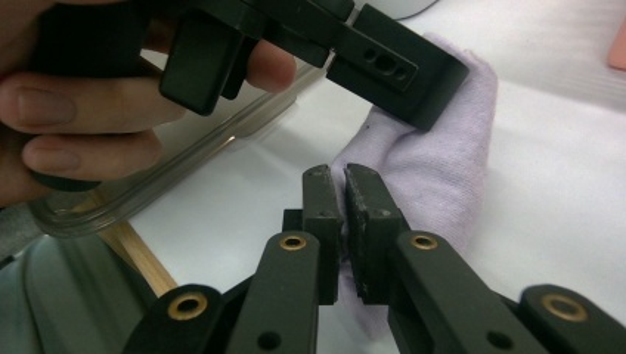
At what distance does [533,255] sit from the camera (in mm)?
107

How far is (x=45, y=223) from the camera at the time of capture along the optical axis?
152 mm

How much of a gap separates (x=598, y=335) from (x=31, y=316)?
0.332m

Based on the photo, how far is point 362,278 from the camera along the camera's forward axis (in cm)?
7.7

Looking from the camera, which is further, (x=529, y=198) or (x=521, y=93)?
(x=521, y=93)

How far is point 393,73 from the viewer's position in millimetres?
94

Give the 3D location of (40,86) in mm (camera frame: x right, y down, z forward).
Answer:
(-85, -28, 100)

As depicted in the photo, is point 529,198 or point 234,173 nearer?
point 529,198

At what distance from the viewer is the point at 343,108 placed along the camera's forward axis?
0.590 ft

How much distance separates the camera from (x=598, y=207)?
11.4 cm

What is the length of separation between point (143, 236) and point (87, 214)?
31mm

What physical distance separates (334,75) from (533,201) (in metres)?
0.090

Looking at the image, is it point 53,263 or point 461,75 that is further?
point 53,263

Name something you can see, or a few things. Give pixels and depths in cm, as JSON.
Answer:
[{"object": "lilac sock", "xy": [442, 158], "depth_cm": 10.2}]

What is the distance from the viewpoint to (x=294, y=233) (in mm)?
71

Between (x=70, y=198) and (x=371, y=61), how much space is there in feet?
0.537

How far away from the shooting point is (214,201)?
153 mm

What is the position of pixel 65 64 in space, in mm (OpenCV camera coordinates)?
(-82, -38, 106)
